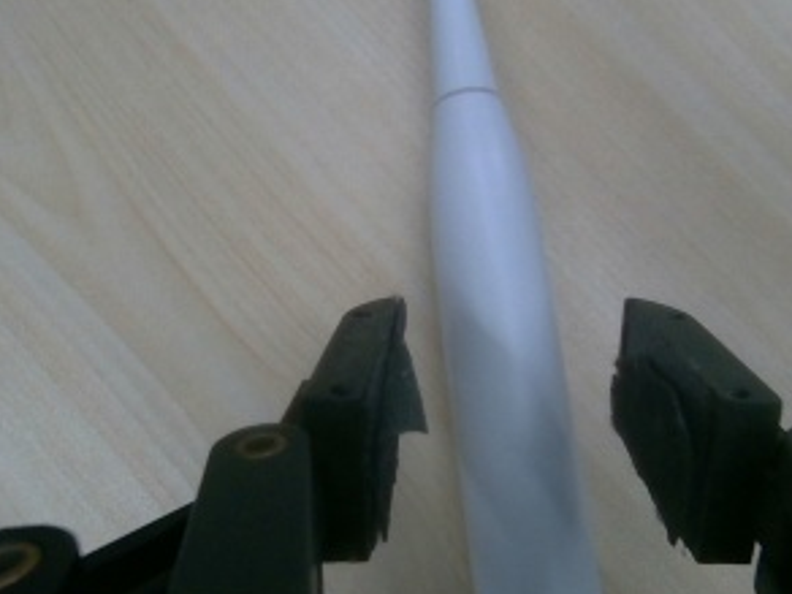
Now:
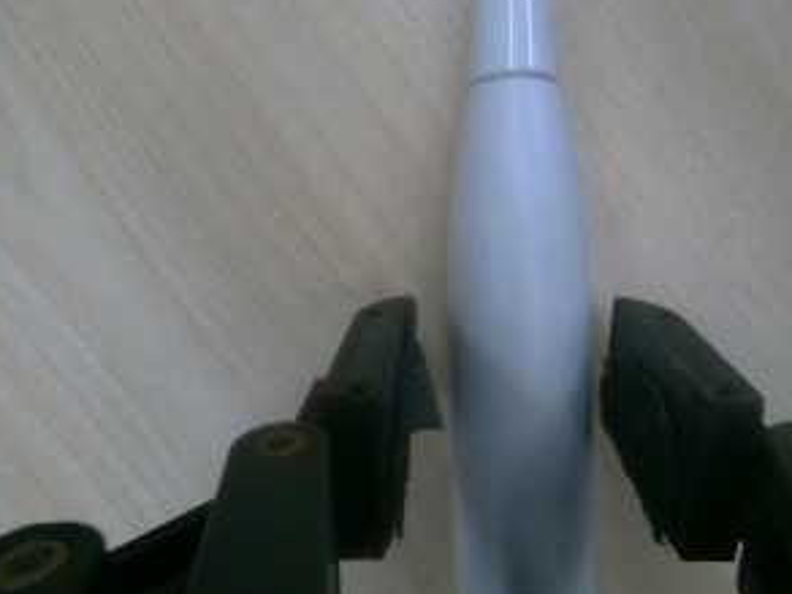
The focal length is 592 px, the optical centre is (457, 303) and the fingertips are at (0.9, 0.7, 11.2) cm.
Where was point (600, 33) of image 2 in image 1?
[526, 75]
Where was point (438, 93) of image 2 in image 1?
[409, 124]
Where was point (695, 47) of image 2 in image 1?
[598, 79]
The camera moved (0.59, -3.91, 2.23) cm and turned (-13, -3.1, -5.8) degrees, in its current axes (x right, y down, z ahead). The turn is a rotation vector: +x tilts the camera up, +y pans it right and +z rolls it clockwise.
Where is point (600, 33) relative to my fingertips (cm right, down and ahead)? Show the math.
Match in image 1: (526, 75)
Lens distortion: small
With the camera's turn undone = (526, 75) rotated by (13, 3.1, 5.8) degrees = (603, -89)
Parallax in y = -89 − 33 = -122 px
Pixels from centre = -89 − 303 = -392 px
Depth = (focal length × move down − pixels from centre × move ahead) / parallax = (592 × (-3.91) − (-392) × 2.23) / (-122) = (-2314.72 − (-874.16)) / (-122) = -1440.56 / (-122) = 11.8 cm
Right of the camera = (x − centre x) × depth / focal length = (600 − 457) × 11.8 / 592 = 2.9 cm
Down from the camera = (y − centre y) × depth / focal length = (33 − 303) × 11.8 / 592 = -5.4 cm
From the fingertips = (right, down, depth) − fingertips = (2.9, -5.4, 11.8) − (0.9, 0.7, 11.2) = (2.0, -6.1, 0.6) cm
Between the fingers? no
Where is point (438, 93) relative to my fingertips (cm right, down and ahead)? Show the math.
Match in image 1: (409, 124)
Lens distortion: small
With the camera's turn undone = (409, 124) rotated by (13, 3.1, 5.8) degrees = (465, -38)
Parallax in y = -38 − 93 = -131 px
Pixels from centre = -38 − 303 = -341 px
Depth = (focal length × move down − pixels from centre × move ahead) / parallax = (592 × (-3.91) − (-341) × 2.23) / (-131) = (-2314.72 − (-760.43)) / (-131) = -1554.29 / (-131) = 11.9 cm
Right of the camera = (x − centre x) × depth / focal length = (438 − 457) × 11.9 / 592 = -0.4 cm
Down from the camera = (y − centre y) × depth / focal length = (93 − 303) × 11.9 / 592 = -4.2 cm
From the fingertips = (right, down, depth) − fingertips = (-0.4, -4.2, 11.9) − (0.9, 0.7, 11.2) = (-1.3, -4.9, 0.7) cm
Between the fingers? no
